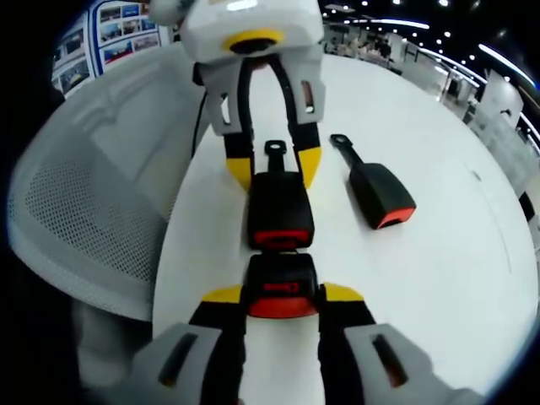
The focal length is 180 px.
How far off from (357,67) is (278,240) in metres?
1.09

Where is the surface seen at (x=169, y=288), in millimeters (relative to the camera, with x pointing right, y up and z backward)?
(-98, -75, -130)

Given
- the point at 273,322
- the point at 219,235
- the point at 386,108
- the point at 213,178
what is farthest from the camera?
the point at 386,108

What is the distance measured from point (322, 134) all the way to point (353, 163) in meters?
0.08

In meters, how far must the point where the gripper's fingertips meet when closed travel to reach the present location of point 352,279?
0.06

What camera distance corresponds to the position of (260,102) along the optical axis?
329 mm

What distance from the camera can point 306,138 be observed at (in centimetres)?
13.8

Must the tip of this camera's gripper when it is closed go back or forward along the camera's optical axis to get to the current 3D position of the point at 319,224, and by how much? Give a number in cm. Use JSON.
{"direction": "forward", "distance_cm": 4.0}

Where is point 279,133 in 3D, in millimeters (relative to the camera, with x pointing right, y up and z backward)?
(6, 109, -254)

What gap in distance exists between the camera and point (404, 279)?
12.7 centimetres

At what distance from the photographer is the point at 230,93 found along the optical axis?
11.1 cm

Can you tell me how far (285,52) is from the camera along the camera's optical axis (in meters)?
0.09

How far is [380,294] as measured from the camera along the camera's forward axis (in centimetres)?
12.3

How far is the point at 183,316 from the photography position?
116 mm

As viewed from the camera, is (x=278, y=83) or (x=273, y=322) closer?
(x=273, y=322)

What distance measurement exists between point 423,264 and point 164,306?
25.8 centimetres

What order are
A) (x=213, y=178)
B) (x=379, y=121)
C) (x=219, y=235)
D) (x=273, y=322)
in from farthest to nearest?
1. (x=379, y=121)
2. (x=213, y=178)
3. (x=219, y=235)
4. (x=273, y=322)

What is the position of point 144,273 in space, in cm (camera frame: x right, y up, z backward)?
(-13.2, -6.8, -13.5)

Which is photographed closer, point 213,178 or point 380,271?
point 380,271

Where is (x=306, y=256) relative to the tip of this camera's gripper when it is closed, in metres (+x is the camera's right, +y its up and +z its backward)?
(0.019, 0.025, -0.001)

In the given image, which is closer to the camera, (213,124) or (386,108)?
(213,124)

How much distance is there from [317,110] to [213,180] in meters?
0.14

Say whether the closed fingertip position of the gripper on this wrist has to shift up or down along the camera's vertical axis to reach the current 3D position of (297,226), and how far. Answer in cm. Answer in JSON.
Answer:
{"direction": "up", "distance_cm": 4.7}

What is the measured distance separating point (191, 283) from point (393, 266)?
0.613 feet

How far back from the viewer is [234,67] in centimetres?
9.6

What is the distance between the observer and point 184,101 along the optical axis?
0.850 feet

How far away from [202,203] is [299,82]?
151 millimetres
